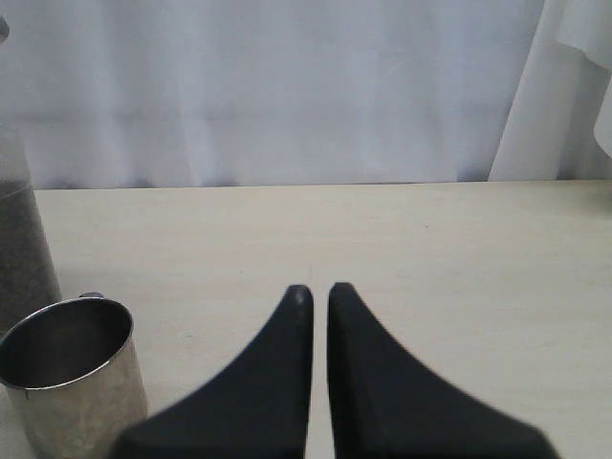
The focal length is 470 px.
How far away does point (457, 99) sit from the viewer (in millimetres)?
670

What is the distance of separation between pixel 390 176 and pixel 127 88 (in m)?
0.402

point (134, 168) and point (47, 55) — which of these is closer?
point (47, 55)

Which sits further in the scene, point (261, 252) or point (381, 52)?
point (381, 52)

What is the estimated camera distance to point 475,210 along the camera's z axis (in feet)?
2.116

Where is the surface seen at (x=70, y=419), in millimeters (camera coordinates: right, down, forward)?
(-139, 123, 281)

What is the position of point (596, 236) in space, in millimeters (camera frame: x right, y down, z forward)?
(356, 31, 582)

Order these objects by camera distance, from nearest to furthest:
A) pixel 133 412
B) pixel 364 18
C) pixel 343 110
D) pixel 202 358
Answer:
pixel 133 412 → pixel 202 358 → pixel 364 18 → pixel 343 110

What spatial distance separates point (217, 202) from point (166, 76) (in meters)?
0.185

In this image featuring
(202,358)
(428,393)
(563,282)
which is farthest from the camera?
(563,282)

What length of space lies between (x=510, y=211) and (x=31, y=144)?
69.0 centimetres

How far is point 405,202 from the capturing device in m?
0.671

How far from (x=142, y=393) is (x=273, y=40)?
1.533 ft

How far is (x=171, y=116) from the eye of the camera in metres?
0.679

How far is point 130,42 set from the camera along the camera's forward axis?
630mm

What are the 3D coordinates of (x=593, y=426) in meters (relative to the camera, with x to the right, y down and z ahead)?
(0.206, 0.154, 0.338)

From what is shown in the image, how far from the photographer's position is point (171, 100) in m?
0.669

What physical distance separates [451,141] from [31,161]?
2.062 feet

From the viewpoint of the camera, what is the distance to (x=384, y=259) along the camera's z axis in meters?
0.536

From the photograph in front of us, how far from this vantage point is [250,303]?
1.530ft

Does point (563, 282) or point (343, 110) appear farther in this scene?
point (343, 110)

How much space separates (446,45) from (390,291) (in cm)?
35.4

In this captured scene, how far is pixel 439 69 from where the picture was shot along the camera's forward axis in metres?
0.649
